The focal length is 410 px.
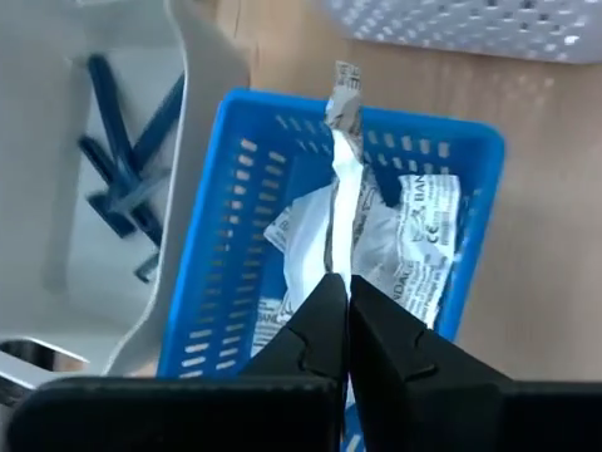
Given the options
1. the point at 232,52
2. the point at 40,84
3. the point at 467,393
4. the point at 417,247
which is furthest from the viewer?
the point at 40,84

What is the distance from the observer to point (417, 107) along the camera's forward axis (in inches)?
7.72

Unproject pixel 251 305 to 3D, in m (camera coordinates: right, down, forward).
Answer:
(-0.027, 0.043, 0.221)

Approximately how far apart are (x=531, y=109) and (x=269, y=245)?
140mm

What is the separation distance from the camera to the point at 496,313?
0.178 metres

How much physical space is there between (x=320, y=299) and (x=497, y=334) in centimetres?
12.5

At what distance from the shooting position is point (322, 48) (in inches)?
8.55

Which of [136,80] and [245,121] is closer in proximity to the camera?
[245,121]

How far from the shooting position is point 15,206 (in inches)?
9.86

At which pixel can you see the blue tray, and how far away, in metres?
[216,251], 0.187 metres

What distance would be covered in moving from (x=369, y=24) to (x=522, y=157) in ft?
0.293

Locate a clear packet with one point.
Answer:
(339,188)

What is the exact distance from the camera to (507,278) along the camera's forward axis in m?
0.176

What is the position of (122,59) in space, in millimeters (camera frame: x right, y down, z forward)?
(-117, -109, 267)

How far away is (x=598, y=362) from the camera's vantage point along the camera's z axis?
16.1cm

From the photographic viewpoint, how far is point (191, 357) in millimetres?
190

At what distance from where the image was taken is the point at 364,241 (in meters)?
0.183

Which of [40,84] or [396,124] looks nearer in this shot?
[396,124]

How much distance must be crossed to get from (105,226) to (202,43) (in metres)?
0.143
